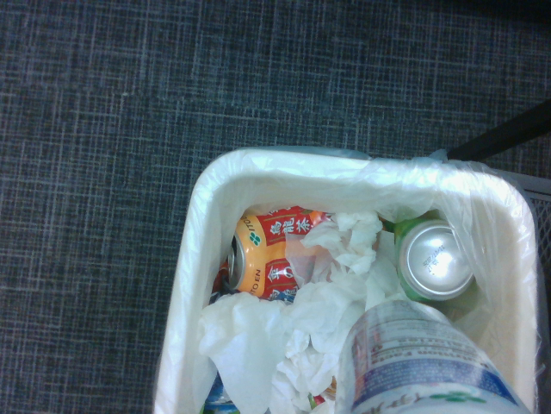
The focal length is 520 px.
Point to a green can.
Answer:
(435, 260)

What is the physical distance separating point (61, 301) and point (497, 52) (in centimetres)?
64.9

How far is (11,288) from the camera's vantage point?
0.655 metres

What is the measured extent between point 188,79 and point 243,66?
0.073 metres

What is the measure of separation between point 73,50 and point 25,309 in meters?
0.331

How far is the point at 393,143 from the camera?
0.686m

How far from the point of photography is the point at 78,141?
667mm

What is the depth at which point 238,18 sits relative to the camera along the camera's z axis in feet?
2.234

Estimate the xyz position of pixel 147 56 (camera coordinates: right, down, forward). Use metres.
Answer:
(-0.166, -0.187, 0.674)

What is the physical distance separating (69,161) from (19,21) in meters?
0.190

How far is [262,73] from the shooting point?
0.680m

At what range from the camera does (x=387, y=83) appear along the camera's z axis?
27.14 inches

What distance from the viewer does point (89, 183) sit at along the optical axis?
0.666m

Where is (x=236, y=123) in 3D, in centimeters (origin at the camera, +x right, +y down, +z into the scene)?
(-5.2, -10.1, 67.6)

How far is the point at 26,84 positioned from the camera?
667 mm

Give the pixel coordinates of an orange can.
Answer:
(271, 254)
